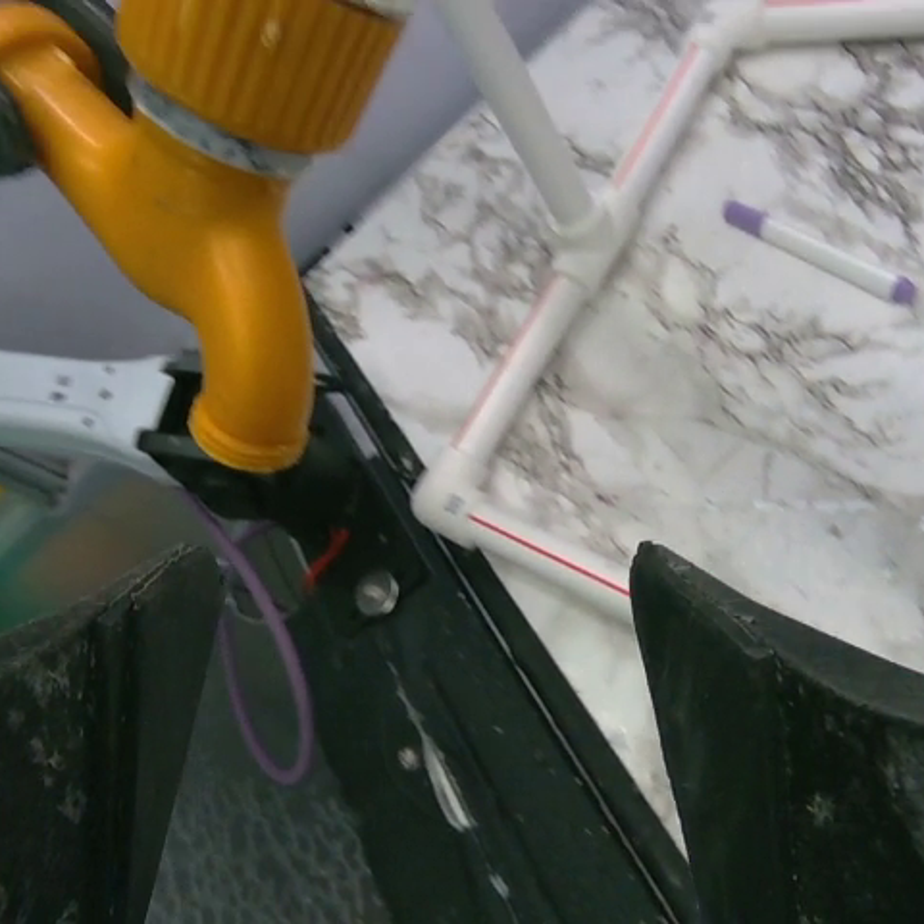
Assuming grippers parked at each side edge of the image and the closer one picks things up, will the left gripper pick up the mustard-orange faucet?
Yes.

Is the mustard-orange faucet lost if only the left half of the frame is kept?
No.

